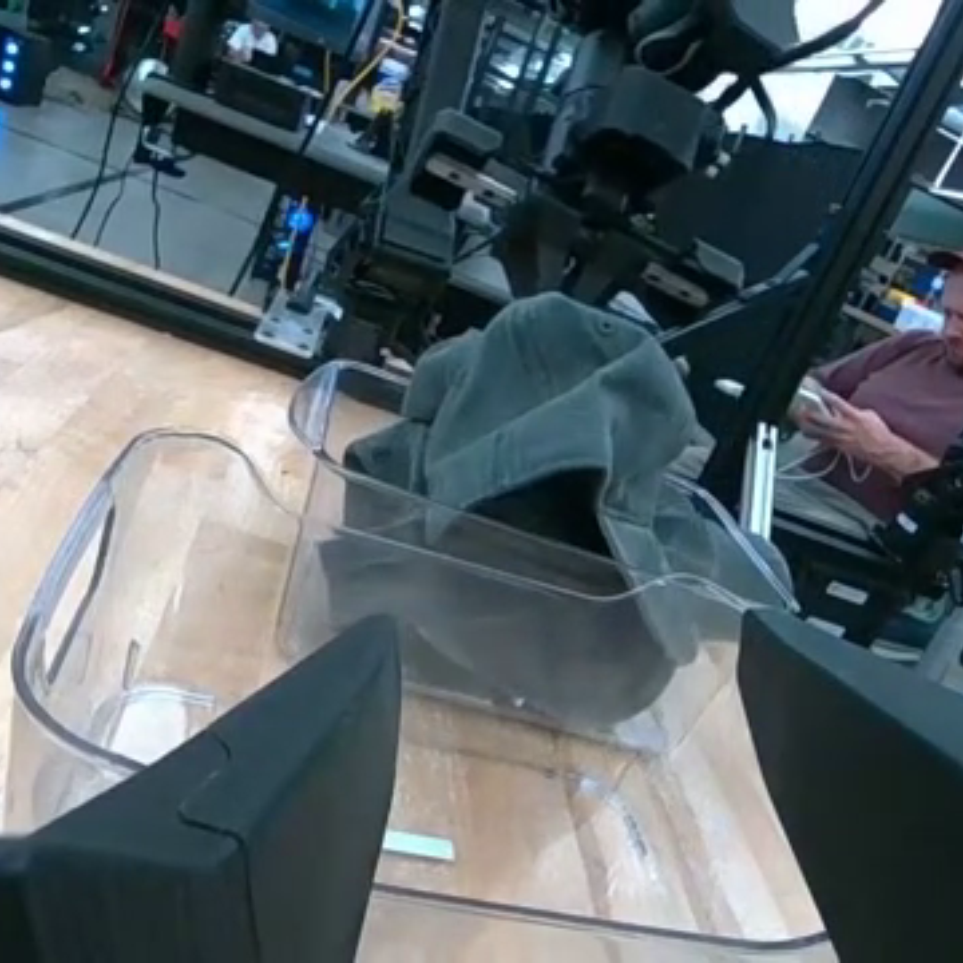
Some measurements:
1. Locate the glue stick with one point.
glue stick not found
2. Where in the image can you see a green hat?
541,402
